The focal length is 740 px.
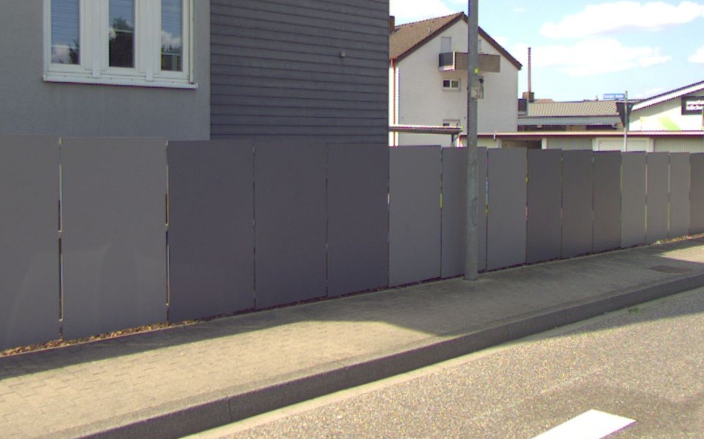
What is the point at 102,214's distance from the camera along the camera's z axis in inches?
206

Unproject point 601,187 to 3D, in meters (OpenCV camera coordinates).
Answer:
(3.50, -0.46, 11.11)

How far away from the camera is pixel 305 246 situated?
22.3ft

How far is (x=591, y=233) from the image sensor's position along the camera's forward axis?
35.9 feet

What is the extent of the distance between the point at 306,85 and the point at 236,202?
192 inches

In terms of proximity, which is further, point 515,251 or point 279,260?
point 515,251

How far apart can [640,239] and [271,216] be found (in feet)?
24.4

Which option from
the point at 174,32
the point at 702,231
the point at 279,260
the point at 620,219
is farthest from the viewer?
the point at 702,231

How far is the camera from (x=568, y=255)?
1061 cm

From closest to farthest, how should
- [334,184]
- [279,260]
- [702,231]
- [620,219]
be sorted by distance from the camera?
[279,260]
[334,184]
[620,219]
[702,231]

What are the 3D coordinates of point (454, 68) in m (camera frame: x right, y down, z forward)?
(6.90, -9.97, 51.31)

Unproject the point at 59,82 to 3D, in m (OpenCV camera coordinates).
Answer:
(-2.83, -1.26, 6.77)

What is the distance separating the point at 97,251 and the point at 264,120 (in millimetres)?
5227

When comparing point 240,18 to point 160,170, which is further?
point 240,18

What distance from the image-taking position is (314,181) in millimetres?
6859

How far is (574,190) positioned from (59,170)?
747 centimetres

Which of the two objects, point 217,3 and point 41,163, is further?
point 217,3

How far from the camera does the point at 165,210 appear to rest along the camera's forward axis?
5.64 m

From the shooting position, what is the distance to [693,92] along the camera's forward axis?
2034 inches

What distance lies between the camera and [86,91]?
22.9 feet

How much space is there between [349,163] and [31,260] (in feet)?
10.7

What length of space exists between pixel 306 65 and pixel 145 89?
3639 millimetres

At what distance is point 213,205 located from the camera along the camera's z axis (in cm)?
599
